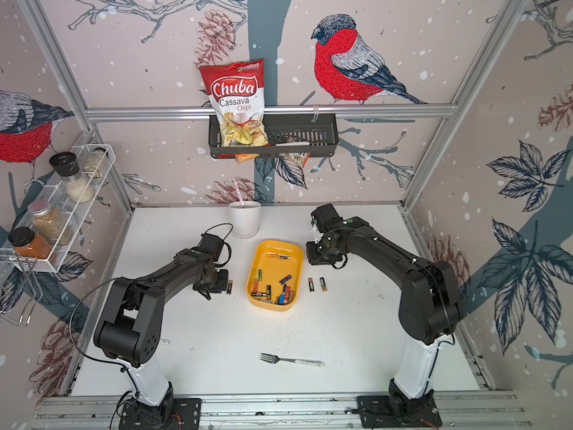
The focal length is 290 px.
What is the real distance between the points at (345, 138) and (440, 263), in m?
0.670
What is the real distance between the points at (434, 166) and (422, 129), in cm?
14.8
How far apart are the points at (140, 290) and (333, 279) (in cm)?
67.4
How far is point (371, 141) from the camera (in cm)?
109.6
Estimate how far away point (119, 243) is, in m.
1.182
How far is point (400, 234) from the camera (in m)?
1.135
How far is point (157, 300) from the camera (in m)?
0.488
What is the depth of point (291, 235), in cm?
114.0
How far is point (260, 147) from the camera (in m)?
0.900
